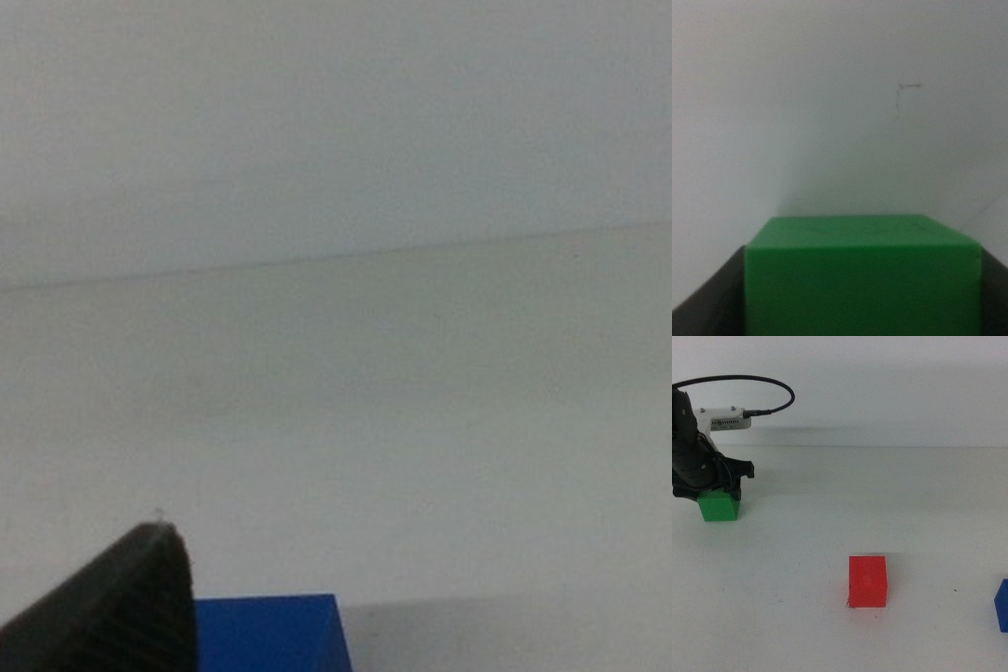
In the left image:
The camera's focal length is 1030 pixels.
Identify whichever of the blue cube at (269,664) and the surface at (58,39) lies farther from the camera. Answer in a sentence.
I'd go with the surface at (58,39).
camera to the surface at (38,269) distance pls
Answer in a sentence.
The camera is 0.692 m from the surface at (38,269).
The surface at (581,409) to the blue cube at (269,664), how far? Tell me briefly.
Roughly 0.225 m in a straight line.
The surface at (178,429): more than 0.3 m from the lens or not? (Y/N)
Y
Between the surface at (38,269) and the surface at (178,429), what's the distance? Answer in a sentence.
They're about 0.234 m apart.
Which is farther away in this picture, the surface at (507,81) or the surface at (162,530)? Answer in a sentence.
The surface at (507,81) is more distant.
